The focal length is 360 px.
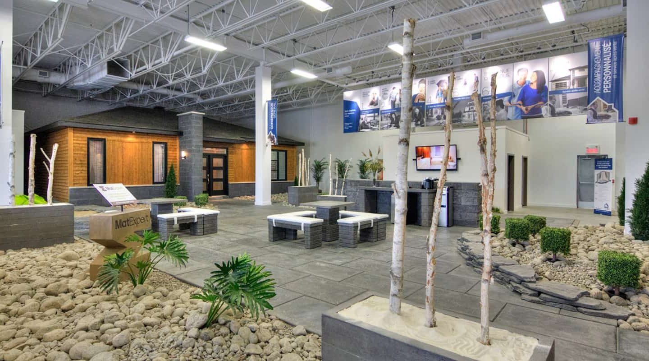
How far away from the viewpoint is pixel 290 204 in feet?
42.6

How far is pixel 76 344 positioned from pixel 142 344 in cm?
41

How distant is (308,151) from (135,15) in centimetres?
1292

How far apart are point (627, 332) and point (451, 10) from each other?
8536 millimetres

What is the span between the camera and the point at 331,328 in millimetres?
2062

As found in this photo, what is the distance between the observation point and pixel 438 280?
13.5 ft

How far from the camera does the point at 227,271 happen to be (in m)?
2.71

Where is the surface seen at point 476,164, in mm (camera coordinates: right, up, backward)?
(4225, 433, -9891)

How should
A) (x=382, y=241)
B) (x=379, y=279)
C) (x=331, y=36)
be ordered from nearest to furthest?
(x=379, y=279) < (x=382, y=241) < (x=331, y=36)

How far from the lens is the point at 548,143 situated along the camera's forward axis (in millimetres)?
12438

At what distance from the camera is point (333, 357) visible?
80.1 inches

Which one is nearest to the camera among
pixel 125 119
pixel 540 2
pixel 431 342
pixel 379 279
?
pixel 431 342

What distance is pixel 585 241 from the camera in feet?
17.0

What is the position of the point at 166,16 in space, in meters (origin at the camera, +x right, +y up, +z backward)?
(-3.65, 3.79, -8.20)

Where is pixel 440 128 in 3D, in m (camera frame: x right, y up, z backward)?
(4.40, 1.97, -13.47)

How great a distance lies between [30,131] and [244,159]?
29.4 feet

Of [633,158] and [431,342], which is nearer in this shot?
[431,342]

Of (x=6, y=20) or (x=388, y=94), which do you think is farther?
(x=388, y=94)

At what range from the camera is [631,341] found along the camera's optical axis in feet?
8.62

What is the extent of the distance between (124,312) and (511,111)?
1003 cm

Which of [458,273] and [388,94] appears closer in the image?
[458,273]

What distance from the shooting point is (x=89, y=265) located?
4359 millimetres

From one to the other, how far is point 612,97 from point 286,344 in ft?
27.7
